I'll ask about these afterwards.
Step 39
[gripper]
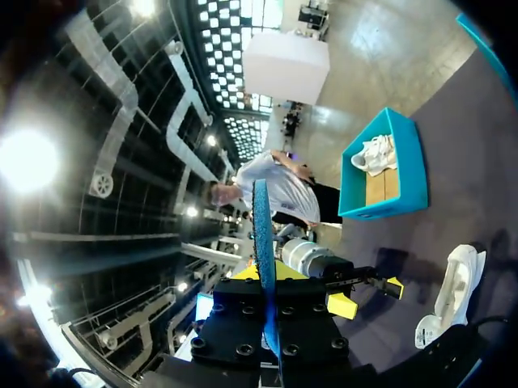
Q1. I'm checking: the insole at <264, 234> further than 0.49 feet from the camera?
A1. No.

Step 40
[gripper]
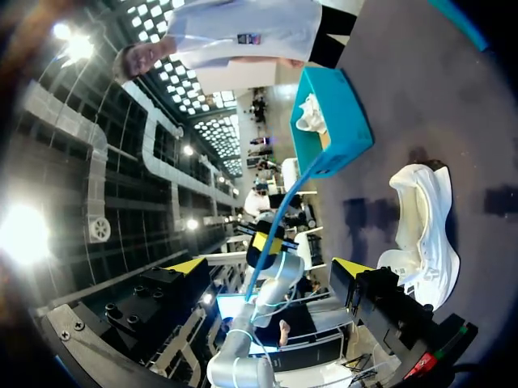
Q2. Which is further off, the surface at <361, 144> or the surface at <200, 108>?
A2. The surface at <200, 108>.

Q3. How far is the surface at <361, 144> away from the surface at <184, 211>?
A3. 21 feet.

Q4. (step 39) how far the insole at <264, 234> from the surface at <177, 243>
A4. 21 feet.

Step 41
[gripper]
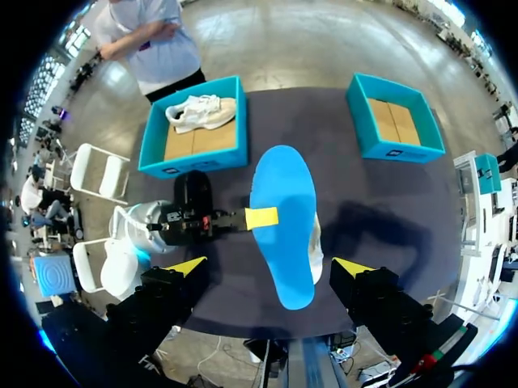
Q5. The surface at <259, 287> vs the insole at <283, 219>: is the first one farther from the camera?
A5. Yes.

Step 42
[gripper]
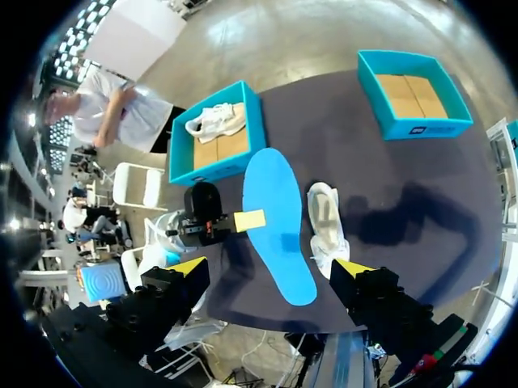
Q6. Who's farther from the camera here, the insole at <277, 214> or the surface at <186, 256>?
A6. The surface at <186, 256>.

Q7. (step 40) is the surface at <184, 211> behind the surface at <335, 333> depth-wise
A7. Yes.

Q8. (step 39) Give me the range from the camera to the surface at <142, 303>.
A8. 12 feet.

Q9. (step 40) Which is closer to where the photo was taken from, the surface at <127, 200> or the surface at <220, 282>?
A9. The surface at <127, 200>.

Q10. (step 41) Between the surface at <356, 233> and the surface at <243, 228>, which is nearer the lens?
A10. The surface at <243, 228>.

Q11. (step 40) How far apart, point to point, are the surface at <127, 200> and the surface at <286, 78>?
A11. 18 feet.

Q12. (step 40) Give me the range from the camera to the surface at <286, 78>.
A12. 12 feet.

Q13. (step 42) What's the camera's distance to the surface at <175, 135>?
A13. 2 feet.

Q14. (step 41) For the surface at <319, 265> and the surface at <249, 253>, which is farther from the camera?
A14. The surface at <249, 253>.

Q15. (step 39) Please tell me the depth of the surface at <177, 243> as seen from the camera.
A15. 18 feet.

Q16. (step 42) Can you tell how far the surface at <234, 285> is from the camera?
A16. 2 feet.

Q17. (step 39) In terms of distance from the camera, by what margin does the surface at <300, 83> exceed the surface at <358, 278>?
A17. 14 feet.

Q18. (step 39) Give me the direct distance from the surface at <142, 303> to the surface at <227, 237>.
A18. 15 feet.

